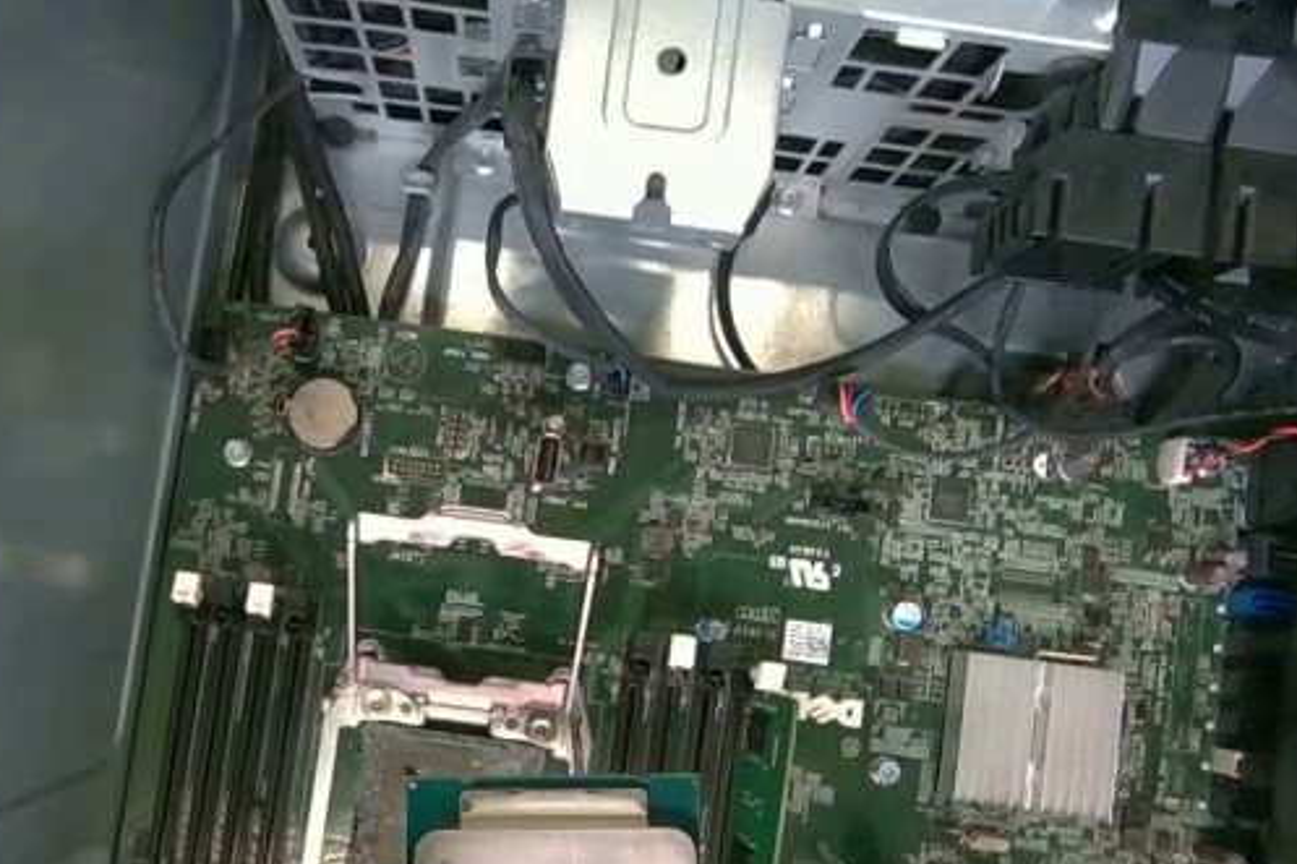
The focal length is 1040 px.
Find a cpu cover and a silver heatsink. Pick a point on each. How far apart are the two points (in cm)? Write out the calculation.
Cpu cover: pixel (471, 586), depth ≈ 29.5 cm
Silver heatsink: pixel (1039, 737), depth ≈ 28.0 cm
Gap across the image ≈ 16.0 cm
Depth gap = 29.5 - 28.0 = 1.5 cm
Straight-line distance = sqrt(gap across the image^2 + depth gap^2) = sqrt(16.0^2 + 1.5^2) = 16.1 cm
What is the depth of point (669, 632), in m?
0.293
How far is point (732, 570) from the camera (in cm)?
29.4
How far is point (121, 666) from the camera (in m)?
0.282
